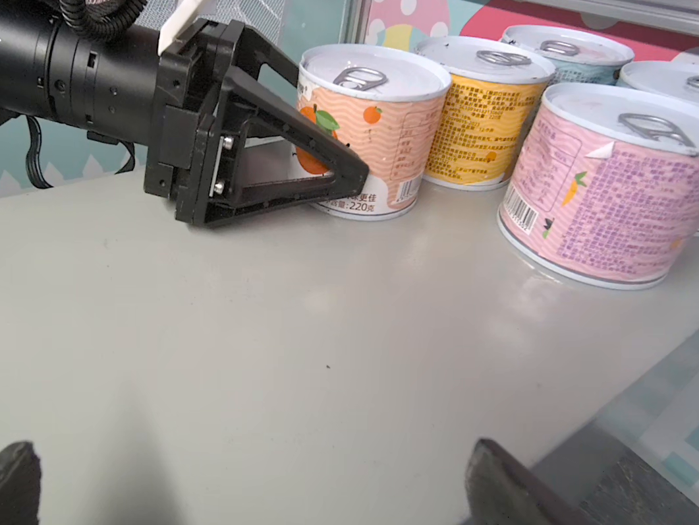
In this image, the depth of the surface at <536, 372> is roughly 18.2 cm.
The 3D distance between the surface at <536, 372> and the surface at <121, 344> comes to 15.0 cm.
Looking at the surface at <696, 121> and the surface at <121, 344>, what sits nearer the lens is the surface at <121, 344>.
